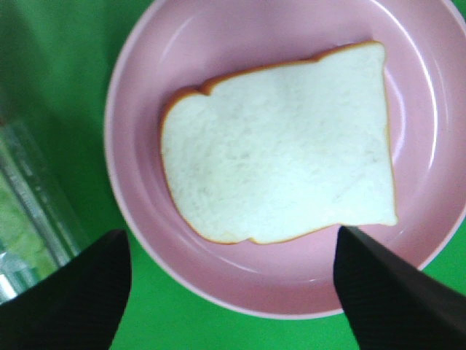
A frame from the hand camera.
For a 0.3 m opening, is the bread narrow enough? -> Yes
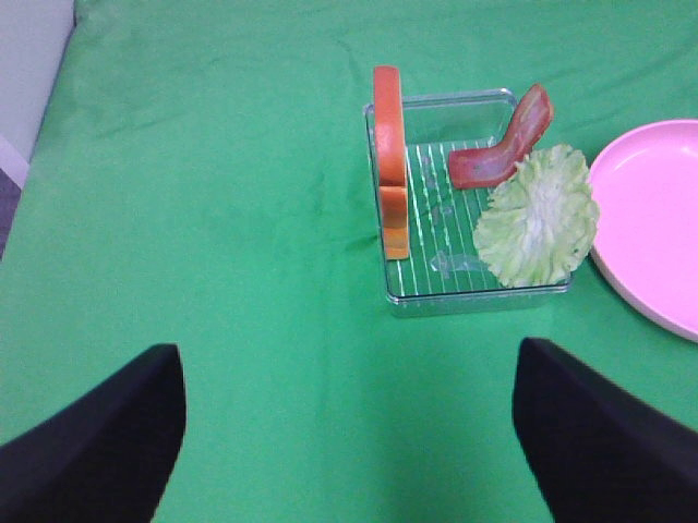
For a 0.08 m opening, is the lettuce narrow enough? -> No
